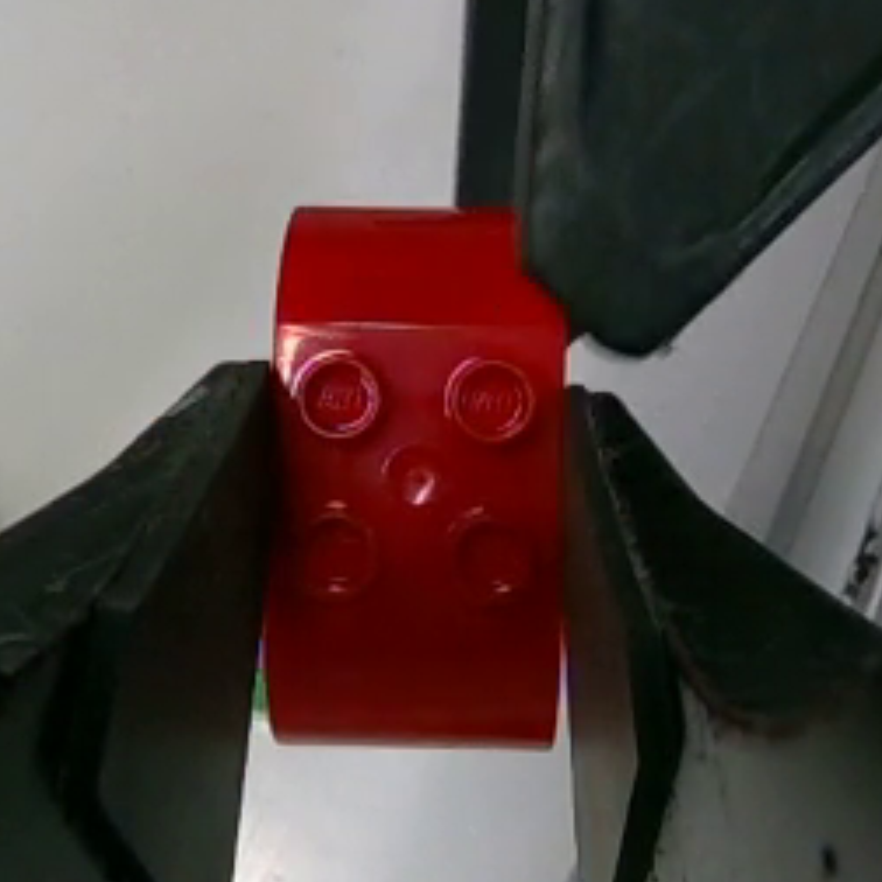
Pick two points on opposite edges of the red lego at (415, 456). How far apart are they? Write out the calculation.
Physical size ≈ 5.8 cm
Edges: (409, 739), (421, 211)
Size in pixels = √((421 - 409)² + (739 - 211)²) = 528 px
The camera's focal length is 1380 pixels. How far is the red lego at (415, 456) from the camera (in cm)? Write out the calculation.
Distance from the camera = focal length · physical size / size in pixels = 1380 · 5.8 / 528 = 15.2 cm
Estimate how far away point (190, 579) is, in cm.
9.9
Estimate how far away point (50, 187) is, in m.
0.482
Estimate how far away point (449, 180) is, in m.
0.495
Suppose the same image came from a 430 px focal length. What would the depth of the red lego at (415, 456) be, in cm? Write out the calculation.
Distance from the camera = focal length · physical size / size in pixels = 430 · 5.8 / 528 = 4.7 cm
